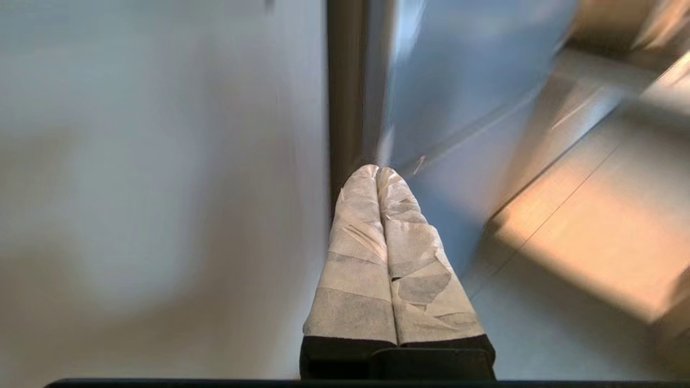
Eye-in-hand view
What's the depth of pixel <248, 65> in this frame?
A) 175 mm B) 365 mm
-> B
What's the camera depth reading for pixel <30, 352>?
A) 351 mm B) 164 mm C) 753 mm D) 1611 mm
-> A
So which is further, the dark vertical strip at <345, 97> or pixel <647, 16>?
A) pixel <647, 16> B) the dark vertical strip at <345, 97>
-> A
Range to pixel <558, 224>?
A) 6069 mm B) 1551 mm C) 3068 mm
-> B
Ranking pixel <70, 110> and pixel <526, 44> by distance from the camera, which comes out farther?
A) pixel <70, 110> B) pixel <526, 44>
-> B
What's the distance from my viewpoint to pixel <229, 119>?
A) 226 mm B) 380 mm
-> B
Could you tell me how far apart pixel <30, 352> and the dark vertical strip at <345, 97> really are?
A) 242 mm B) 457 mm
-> B
